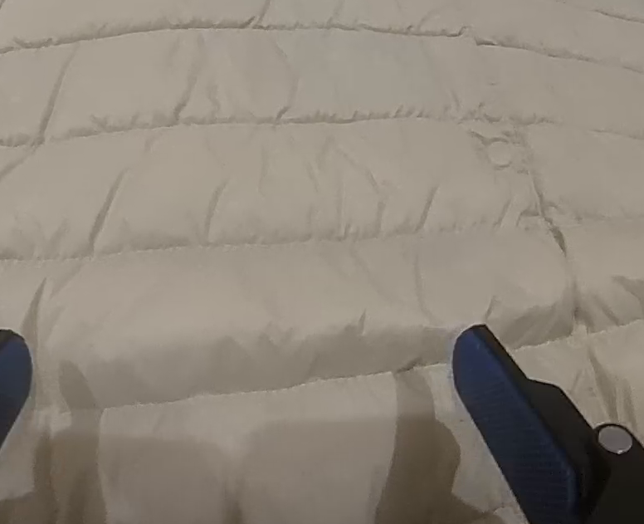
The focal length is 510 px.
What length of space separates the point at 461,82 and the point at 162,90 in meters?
0.114

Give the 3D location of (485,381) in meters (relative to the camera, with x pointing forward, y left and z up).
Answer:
(0.105, -0.036, -0.026)

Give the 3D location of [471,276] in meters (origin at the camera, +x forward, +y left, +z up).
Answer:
(0.149, -0.045, -0.005)

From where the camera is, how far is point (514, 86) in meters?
0.194

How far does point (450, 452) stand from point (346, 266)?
0.060 meters

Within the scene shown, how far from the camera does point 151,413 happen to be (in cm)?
12.3

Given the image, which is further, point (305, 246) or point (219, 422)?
point (305, 246)

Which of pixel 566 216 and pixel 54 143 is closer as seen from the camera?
pixel 54 143

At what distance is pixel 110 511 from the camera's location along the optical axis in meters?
0.111

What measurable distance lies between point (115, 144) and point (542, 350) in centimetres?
15.0

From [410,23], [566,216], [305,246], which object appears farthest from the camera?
[410,23]

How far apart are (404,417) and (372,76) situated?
118 mm

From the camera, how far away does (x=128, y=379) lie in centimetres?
12.4

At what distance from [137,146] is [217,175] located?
0.093ft

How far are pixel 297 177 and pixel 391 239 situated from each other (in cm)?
3.4

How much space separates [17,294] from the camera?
12.6 centimetres

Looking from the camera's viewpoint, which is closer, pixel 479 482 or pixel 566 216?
pixel 479 482

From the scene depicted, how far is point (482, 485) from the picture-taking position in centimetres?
12.8

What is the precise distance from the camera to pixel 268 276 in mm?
138

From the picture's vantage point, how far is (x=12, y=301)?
12.5cm

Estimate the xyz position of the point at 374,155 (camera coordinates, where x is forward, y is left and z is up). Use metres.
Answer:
(0.163, -0.018, 0.034)

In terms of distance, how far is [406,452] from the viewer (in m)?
0.128

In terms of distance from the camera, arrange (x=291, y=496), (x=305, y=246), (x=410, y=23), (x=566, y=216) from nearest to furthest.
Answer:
1. (x=291, y=496)
2. (x=305, y=246)
3. (x=566, y=216)
4. (x=410, y=23)
